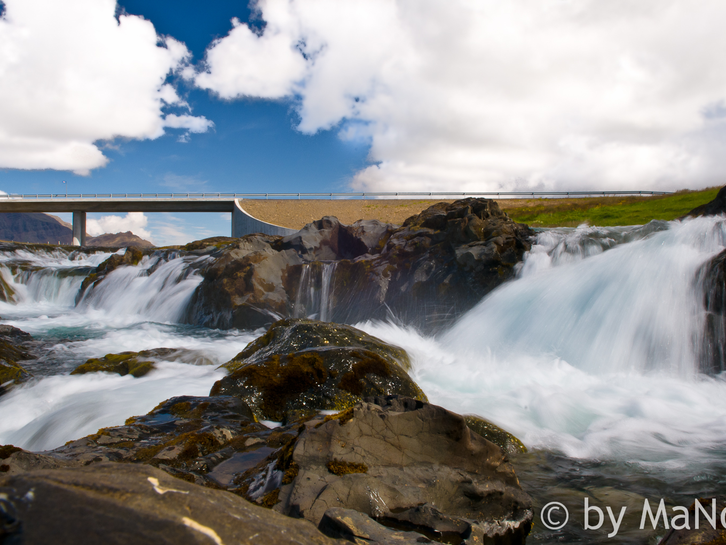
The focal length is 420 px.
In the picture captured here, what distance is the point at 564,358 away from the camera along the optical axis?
10.4 m

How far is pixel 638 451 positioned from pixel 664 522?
2.12 meters

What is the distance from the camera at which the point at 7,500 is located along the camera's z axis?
1512 mm

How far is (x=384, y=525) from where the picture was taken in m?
2.84

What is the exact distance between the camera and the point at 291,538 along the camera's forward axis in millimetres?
1733

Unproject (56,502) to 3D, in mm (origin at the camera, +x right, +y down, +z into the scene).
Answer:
(-1104, 828, 1537)

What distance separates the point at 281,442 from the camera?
431 centimetres

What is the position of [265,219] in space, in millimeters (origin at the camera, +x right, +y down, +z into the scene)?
(-10785, -5900, 47037)

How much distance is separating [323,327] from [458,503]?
5.57m

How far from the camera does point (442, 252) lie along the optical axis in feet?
54.0

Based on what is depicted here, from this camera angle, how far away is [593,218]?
30151 millimetres

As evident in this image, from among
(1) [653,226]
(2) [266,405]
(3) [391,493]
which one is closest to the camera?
(3) [391,493]

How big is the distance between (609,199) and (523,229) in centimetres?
3022

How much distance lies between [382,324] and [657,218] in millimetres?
19579

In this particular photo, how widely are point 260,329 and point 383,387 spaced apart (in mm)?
10689

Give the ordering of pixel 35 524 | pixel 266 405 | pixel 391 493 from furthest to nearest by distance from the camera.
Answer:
pixel 266 405 → pixel 391 493 → pixel 35 524

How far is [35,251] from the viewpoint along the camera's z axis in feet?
112

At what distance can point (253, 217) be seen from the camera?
1859 inches

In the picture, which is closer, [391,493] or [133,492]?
[133,492]

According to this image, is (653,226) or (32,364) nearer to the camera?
(32,364)

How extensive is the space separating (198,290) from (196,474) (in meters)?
16.3

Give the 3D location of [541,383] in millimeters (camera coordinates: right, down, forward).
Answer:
(3887, 2415, 9148)

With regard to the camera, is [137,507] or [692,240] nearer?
[137,507]
